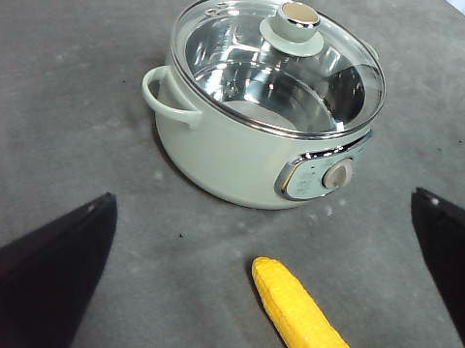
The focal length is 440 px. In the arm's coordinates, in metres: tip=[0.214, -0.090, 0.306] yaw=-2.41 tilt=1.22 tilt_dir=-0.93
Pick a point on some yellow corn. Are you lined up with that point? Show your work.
Yellow corn: at (303, 328)
Going straight down, the gripper lands: below the image
Offset right in the image ≈ 0.097 m
Offset up in the image ≈ 0.078 m
Image right, in the arm's axes = (cos(yaw), sin(yaw)) = (cos(-2.41), sin(-2.41)) = (-0.744, -0.668)
Image up, in the arm's axes = (-sin(yaw), cos(yaw)) = (0.668, -0.744)
Move = offset right × image right + offset up × image up = 0.097 × (-0.744, -0.668) + 0.078 × (0.668, -0.744) = (-0.020, -0.123) m
New position = tip + move = (0.214, -0.090) + (-0.020, -0.123) = (0.194, -0.213) m
Distance to move = √((-0.020)² + (-0.123)²) = 0.125 m
Lined up (within 0.02 m)? 0.125 ≥ 0.02, so no
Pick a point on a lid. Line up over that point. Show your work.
Lid: at (323, 86)
Going straight down, the gripper lands: below the image
Offset right in the image ≈ 0.131 m
Offset up in the image ≈ 0.369 m
Image right, in the arm's axes = (cos(yaw), sin(yaw)) = (cos(-2.41), sin(-2.41)) = (-0.744, -0.668)
Image up, in the arm's axes = (-sin(yaw), cos(yaw)) = (0.668, -0.744)
Move = offset right × image right + offset up × image up = 0.131 × (-0.744, -0.668) + 0.369 × (0.668, -0.744) = (0.149, -0.362) m
New position = tip + move = (0.214, -0.090) + (0.149, -0.362) = (0.363, -0.452) m
Distance to move = √(0.149² + (-0.362)²) = 0.391 m
Lined up to begin with (within 0.02 m)? 0.391 ≥ 0.02, so no
